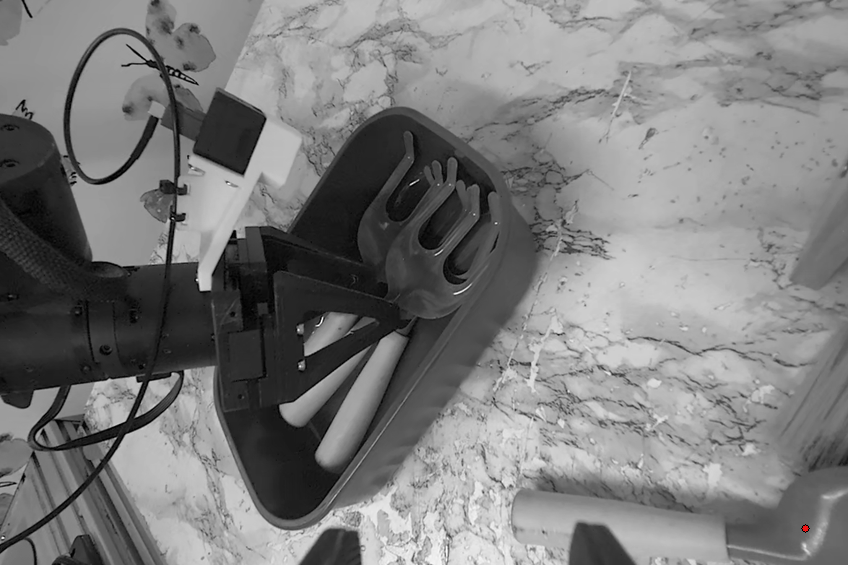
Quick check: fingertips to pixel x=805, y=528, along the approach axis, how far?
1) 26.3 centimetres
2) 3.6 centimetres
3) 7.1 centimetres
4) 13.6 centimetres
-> 3)
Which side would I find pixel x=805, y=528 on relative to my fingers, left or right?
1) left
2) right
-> 2)
